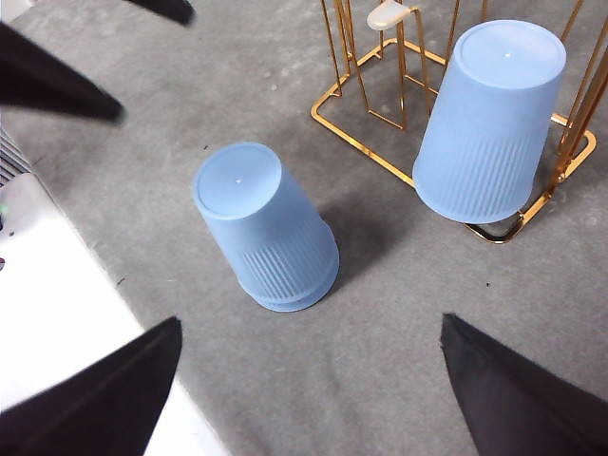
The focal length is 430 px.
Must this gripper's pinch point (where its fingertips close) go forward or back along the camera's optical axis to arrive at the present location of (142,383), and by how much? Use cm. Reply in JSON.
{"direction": "back", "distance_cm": 2.5}

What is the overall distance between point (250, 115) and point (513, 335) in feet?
1.058

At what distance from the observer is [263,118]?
44.8 centimetres

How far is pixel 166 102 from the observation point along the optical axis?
19.53 inches

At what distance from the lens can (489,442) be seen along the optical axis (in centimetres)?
9.7

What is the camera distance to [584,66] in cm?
38.4

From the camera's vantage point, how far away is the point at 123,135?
1.597 ft

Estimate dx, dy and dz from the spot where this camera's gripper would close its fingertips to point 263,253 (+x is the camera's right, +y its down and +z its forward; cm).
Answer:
(-3.1, -1.3, 14.6)

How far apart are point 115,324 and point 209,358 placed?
98 millimetres

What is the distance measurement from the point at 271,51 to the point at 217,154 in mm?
293

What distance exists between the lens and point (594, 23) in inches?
15.96

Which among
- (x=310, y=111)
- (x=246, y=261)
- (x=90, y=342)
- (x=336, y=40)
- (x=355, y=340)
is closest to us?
(x=246, y=261)

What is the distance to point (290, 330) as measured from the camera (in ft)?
1.093

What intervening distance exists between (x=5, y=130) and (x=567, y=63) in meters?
0.640

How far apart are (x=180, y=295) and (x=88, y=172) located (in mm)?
203

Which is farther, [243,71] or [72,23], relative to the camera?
[72,23]

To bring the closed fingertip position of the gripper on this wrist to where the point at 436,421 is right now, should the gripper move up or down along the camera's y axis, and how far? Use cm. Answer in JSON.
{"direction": "down", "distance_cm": 9.8}

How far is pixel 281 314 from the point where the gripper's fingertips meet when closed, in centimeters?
22.3

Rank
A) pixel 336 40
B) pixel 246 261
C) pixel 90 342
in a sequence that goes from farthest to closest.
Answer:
pixel 336 40, pixel 90 342, pixel 246 261

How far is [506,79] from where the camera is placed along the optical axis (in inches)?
8.14

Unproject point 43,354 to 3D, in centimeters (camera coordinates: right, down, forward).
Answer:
(-23.4, 11.2, 37.5)

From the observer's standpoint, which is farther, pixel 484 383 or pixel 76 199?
pixel 76 199

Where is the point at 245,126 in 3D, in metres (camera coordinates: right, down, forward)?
(-0.069, -0.105, 0.448)

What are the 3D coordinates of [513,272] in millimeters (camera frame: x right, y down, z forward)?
(147, 33, 314)

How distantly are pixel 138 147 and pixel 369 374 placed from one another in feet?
1.124

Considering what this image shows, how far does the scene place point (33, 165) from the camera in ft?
1.632

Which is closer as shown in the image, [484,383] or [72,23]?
[484,383]
